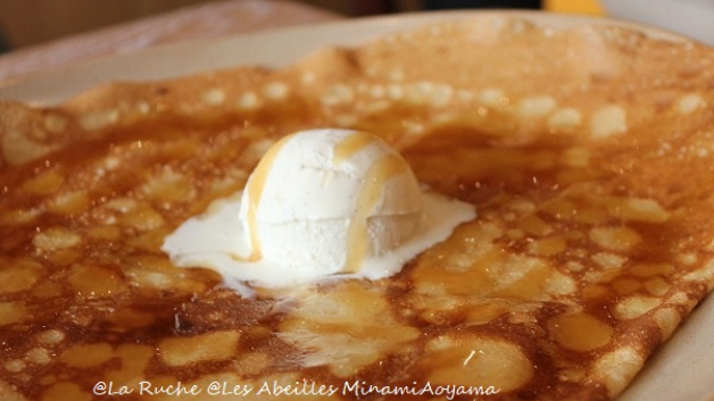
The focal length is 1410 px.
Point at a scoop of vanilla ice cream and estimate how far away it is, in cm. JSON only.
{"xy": [330, 201], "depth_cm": 34.7}
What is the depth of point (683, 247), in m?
0.334
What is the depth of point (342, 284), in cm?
33.8
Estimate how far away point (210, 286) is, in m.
0.341
